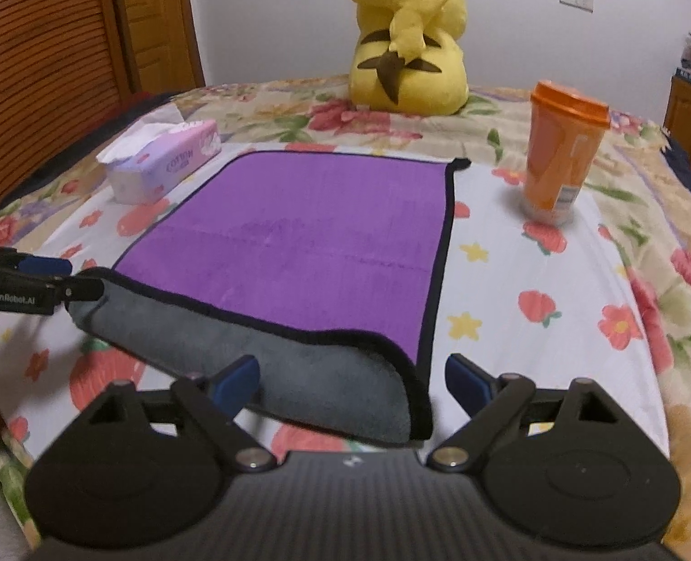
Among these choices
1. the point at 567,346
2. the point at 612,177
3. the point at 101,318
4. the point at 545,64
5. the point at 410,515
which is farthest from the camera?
the point at 545,64

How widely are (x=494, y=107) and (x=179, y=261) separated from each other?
0.70m

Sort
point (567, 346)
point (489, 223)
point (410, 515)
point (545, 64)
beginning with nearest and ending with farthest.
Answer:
point (410, 515) → point (567, 346) → point (489, 223) → point (545, 64)

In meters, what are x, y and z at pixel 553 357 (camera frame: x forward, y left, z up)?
(0.193, -0.141, -0.053)

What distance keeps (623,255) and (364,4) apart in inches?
23.61

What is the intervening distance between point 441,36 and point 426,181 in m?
0.41

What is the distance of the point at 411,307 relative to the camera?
0.23 metres

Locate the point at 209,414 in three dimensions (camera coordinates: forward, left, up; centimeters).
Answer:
(7.2, 3.3, -3.2)

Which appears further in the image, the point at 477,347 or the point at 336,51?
the point at 336,51

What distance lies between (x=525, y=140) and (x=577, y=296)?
402 mm

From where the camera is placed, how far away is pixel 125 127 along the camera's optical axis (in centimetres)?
66.5

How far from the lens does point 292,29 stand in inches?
53.89

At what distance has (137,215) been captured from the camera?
1.190ft

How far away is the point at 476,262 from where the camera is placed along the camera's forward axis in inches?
10.42

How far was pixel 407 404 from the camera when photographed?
0.500 ft

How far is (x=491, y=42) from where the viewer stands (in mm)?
1149

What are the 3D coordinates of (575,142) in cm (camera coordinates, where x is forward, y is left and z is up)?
(22.6, -20.2, 12.2)

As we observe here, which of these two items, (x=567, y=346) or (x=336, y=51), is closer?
(x=567, y=346)

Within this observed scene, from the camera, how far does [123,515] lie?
0.111 feet

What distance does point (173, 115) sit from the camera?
41.6 cm

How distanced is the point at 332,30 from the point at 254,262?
1625mm

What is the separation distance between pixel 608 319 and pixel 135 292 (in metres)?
0.39

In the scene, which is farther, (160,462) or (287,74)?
(287,74)
